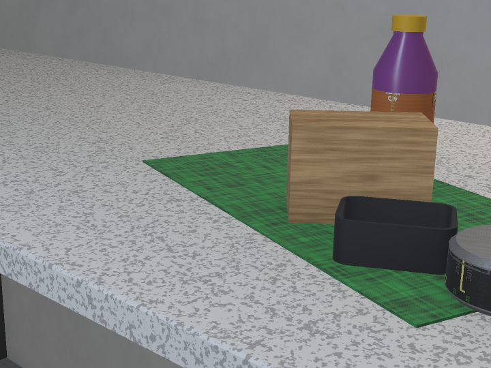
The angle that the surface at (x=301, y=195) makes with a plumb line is 0 degrees.
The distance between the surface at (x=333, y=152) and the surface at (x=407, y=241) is 0.112 m.
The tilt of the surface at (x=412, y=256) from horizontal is 90 degrees.
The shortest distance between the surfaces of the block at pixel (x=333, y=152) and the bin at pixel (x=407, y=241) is 0.028 m.
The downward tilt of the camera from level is 16 degrees.
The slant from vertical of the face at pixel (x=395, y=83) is 0 degrees.
